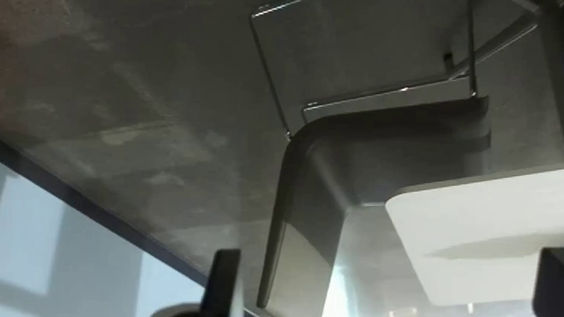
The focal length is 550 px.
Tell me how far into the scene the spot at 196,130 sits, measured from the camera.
roughly 2018 mm
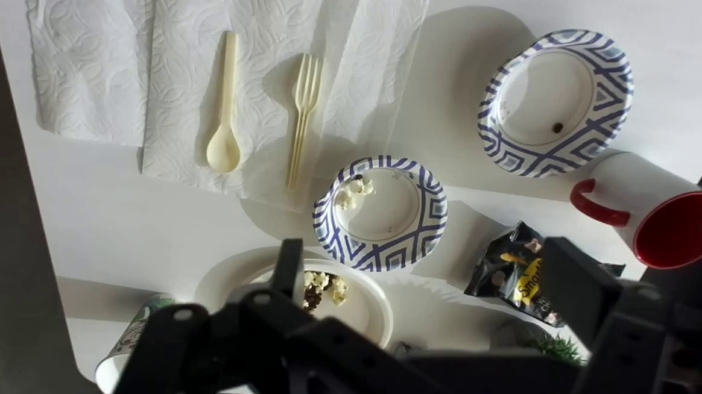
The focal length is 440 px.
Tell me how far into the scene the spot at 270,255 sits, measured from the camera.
roughly 551 mm
